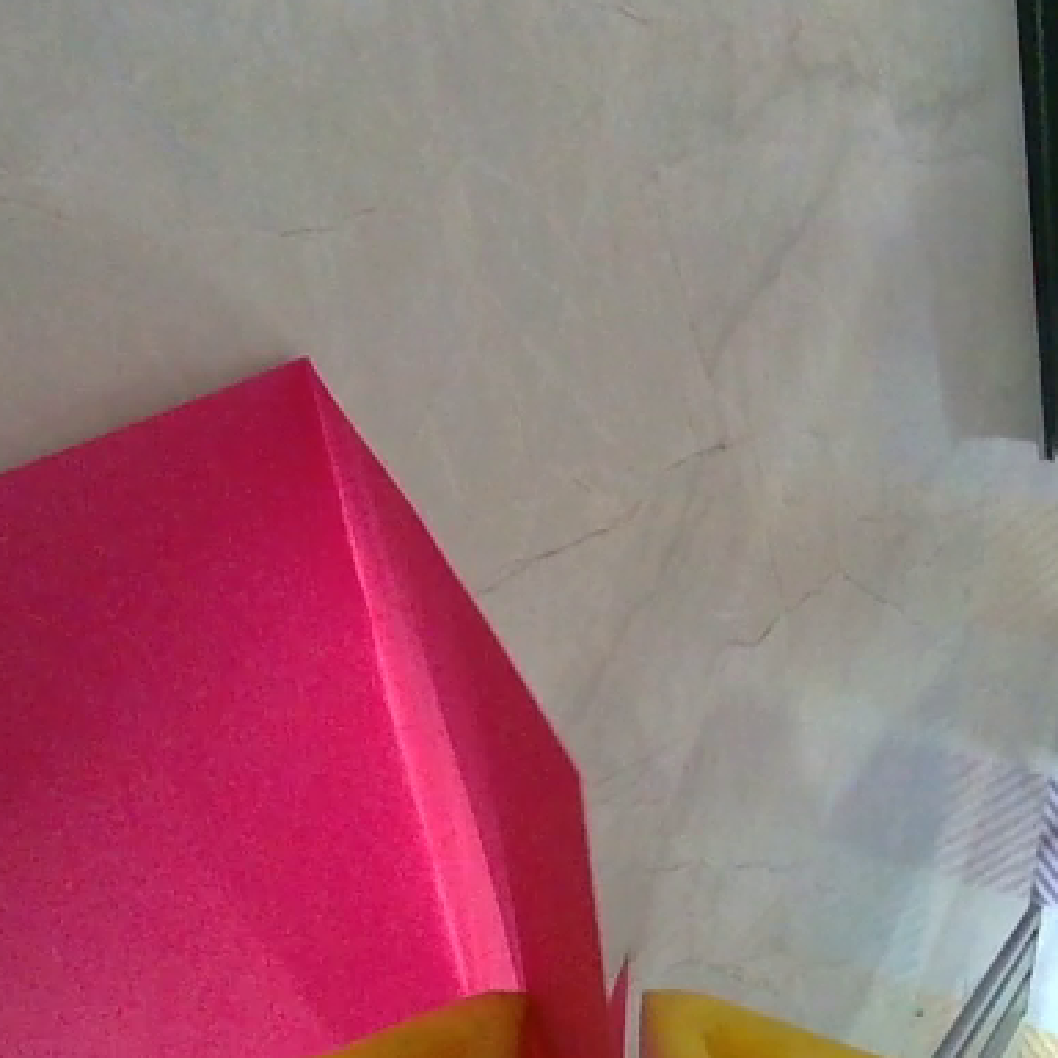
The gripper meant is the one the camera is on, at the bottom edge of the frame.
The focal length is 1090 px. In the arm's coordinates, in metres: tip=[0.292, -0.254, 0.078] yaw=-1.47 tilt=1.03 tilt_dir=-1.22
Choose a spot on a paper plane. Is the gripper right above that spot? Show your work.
Paper plane: pixel (70, 858)
Going straight down, the gripper lands at: (148, 888)
Error right in the image ≈ -0.008 m
Error up in the image ≈ 0.008 m
Image right, in the arm's axes = (cos(yaw), sin(yaw)) = (cos(-1.47), sin(-1.47)) = (0.101, -0.995)
Image up, in the arm's axes = (-sin(yaw), cos(yaw)) = (0.995, 0.101)
Move = error right × image right + error up × image up = -0.008 × (0.101, -0.995) + 0.008 × (0.995, 0.101) = (0.007, 0.009) m
Goal = tip + move = (0.292, -0.254) + (0.007, 0.009) = (0.299, -0.245) m
Distance to move = √(0.007² + 0.009²) = 0.011 m
Lined up (within 0.02 m)? 0.011 < 0.02, so yes
